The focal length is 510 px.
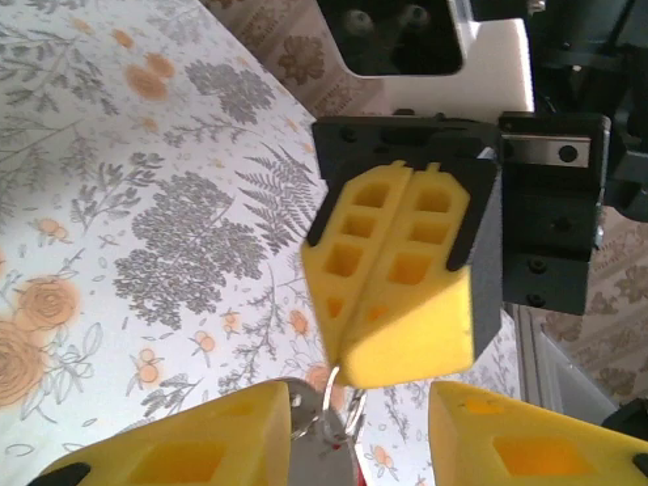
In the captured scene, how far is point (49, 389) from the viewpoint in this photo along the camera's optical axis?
0.871 ft

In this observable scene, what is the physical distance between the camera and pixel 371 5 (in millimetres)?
140

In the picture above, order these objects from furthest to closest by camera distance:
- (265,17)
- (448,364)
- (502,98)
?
(265,17) → (502,98) → (448,364)

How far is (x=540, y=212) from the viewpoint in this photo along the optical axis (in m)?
0.166

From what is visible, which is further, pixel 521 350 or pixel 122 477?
pixel 521 350

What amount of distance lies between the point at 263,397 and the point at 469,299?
0.065m

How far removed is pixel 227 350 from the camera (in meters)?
0.354

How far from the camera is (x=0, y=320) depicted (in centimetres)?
26.8

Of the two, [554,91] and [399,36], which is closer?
[399,36]

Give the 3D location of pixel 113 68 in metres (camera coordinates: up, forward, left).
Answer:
(0.149, 0.437, 0.180)

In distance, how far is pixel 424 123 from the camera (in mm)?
167

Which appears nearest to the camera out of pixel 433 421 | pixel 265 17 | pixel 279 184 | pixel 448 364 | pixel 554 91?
pixel 433 421

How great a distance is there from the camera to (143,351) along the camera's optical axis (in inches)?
12.29

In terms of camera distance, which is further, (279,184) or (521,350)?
(521,350)

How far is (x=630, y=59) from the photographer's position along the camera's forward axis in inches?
8.04

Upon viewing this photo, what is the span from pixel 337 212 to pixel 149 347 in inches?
8.26

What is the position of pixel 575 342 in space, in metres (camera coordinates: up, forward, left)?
(-0.157, 0.787, -0.396)

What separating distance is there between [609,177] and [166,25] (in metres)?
0.480

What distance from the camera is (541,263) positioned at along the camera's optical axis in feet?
0.566

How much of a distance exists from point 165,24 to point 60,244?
0.321 meters

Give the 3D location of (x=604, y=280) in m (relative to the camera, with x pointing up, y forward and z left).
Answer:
(-0.056, 0.725, -0.410)

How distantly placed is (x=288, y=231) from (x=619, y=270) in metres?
0.517

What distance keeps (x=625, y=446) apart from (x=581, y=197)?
0.366ft
